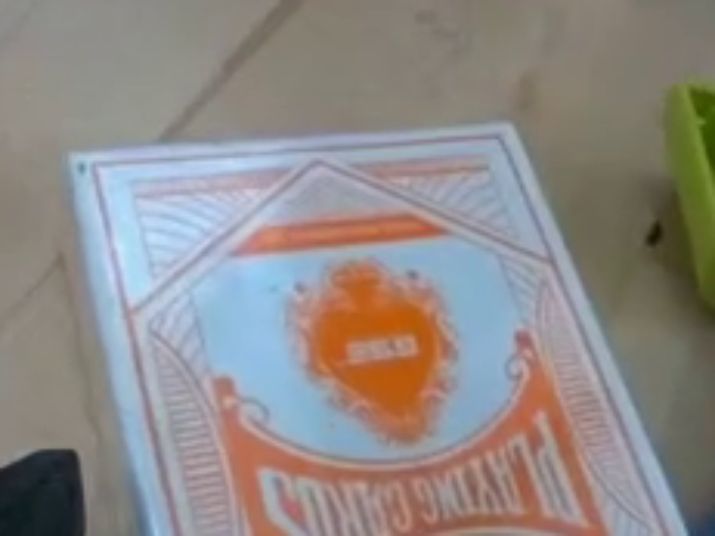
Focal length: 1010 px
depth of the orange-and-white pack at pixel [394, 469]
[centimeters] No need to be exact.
12 cm
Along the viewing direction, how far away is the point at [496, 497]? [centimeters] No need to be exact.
12 cm
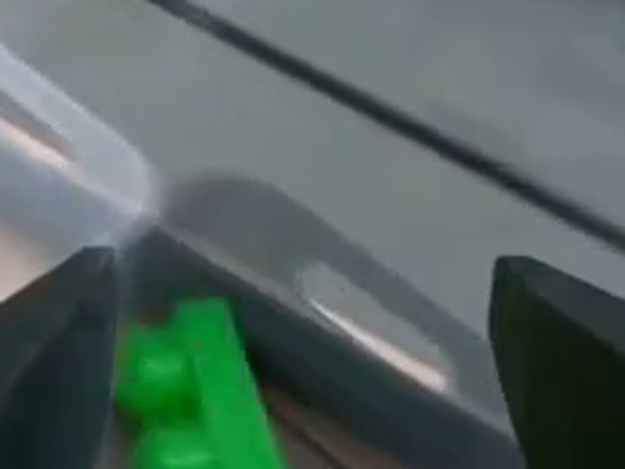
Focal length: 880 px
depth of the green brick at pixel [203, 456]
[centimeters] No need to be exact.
27 cm
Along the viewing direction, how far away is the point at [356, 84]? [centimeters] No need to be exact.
198 cm
